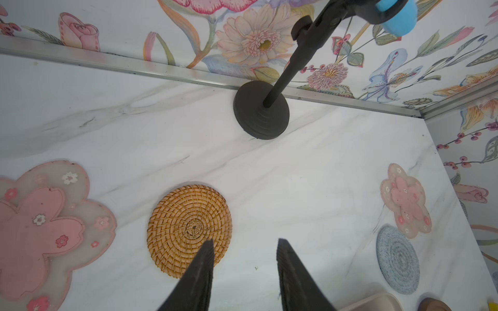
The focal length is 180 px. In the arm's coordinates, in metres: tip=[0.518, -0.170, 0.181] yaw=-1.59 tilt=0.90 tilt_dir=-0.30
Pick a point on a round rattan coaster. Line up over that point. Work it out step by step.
Round rattan coaster: at (191, 218)
Spot straight below the gripper: (203, 237)
Offset right in the image ≈ -0.019 m
Offset up in the image ≈ 0.022 m
Image right, in the arm's axes = (cos(yaw), sin(yaw)) = (cos(-1.59), sin(-1.59)) = (-0.019, -1.000)
Image up, in the arm's axes = (-sin(yaw), cos(yaw)) = (1.000, -0.019)
Move = offset right · image right + offset up · image up = -0.019 · (-0.019, -1.000) + 0.022 · (1.000, -0.019) = (0.022, 0.019) m
New position = tip + move = (0.518, -0.170) + (0.022, 0.019) = (0.540, -0.151) m
Length of the move = √(0.022² + 0.019²) = 0.029 m
Already lined up (within 0.02 m)? 0.029 ≥ 0.02, so no
